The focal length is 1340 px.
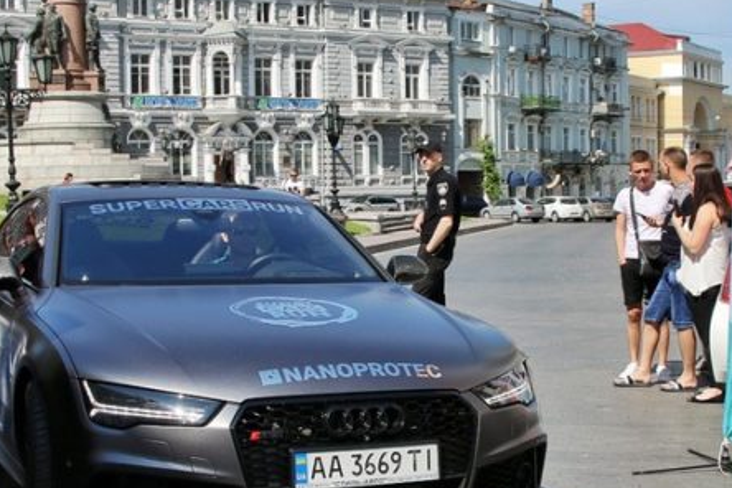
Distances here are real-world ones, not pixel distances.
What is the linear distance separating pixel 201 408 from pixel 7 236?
3.42m

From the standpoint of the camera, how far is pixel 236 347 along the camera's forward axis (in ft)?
16.6

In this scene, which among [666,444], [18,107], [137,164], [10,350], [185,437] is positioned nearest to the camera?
[185,437]

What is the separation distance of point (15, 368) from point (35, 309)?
0.27m

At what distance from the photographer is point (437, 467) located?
4.99 m

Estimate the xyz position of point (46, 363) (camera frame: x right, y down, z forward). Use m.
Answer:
(-1.25, 0.47, 5.32)

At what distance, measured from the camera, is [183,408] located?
480cm

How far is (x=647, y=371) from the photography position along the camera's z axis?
425 inches

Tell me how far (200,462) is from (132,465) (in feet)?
0.83

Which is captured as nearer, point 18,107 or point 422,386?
point 422,386

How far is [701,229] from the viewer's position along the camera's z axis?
30.8ft

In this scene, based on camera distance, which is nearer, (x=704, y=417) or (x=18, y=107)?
(x=704, y=417)

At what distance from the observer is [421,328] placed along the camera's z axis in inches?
217

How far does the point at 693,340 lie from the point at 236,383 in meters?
6.22

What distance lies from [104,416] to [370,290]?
166 centimetres

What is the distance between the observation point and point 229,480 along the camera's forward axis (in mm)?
4718

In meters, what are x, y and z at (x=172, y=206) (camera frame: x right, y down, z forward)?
(-0.96, -0.18, 6.76)

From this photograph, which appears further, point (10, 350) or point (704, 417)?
point (704, 417)

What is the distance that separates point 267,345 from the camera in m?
5.09

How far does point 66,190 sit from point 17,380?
60.3 inches

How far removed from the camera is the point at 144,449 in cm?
481

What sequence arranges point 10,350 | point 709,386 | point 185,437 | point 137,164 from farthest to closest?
point 137,164
point 709,386
point 10,350
point 185,437

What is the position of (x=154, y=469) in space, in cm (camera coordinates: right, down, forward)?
(-75, 80, 476)
